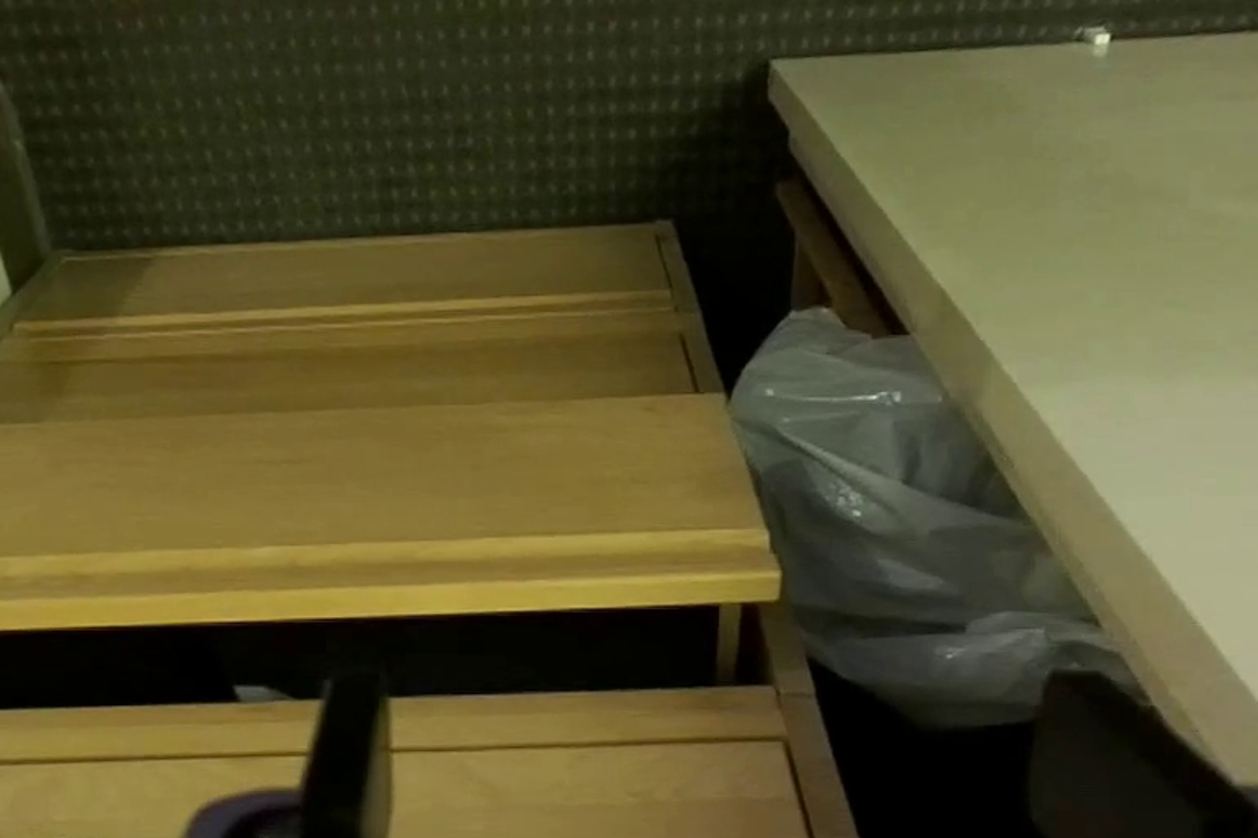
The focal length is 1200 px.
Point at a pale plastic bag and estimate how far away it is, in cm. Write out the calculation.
Position in the image: (945, 618)
Opposite edges: (763, 347), (1009, 720)
Size in pixels = sqrt((1009 - 763)**2 + (720 - 347)**2) = 447 px
True size ~ 29.3 cm
Depth = focal length * true size / size in pixels = 1200 * 29.3 / 447 = 78.7 cm
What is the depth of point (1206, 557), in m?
0.44
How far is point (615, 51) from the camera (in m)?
1.12
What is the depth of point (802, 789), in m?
0.57
